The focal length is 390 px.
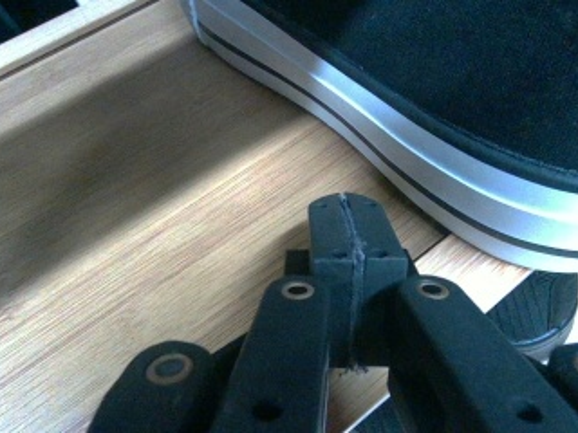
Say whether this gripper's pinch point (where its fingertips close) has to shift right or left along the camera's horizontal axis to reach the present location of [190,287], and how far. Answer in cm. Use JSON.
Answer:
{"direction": "left", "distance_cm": 4.3}

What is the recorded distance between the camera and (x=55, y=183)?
0.15m

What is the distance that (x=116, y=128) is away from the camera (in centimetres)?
15.9

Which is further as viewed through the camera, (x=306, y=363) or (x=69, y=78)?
(x=69, y=78)

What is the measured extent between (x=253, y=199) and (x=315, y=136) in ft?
0.11

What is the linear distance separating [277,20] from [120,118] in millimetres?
75

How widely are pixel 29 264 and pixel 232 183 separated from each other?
0.237ft

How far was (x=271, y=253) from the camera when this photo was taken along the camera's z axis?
4.65 inches

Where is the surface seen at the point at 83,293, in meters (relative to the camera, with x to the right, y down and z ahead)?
(-0.063, 0.024, 0.123)

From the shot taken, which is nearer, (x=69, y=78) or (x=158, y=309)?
(x=158, y=309)

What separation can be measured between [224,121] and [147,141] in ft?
0.10

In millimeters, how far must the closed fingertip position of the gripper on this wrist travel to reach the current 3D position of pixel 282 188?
29

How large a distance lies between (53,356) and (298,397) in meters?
0.10

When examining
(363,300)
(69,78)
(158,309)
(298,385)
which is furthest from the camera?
(69,78)

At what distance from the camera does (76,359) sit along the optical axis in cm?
11.3

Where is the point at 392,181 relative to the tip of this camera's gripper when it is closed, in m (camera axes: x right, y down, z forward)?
(0.021, -0.019, 0.018)

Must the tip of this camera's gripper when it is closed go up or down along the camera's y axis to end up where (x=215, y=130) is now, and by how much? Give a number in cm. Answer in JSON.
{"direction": "up", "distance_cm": 4.0}

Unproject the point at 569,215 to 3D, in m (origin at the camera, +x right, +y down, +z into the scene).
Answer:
(0.074, 0.000, 0.100)

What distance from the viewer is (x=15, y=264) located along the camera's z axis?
134 millimetres

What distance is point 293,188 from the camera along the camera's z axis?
130 millimetres

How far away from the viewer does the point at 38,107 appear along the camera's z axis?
0.569ft

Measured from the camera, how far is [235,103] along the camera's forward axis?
156mm

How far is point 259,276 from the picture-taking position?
4.53 inches

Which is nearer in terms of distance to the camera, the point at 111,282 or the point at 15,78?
the point at 111,282

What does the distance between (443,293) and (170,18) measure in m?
0.18

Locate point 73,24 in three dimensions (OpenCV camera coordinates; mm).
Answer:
(-106, -95, 197)

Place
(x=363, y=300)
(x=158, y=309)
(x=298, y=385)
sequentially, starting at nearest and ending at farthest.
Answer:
(x=298, y=385), (x=363, y=300), (x=158, y=309)
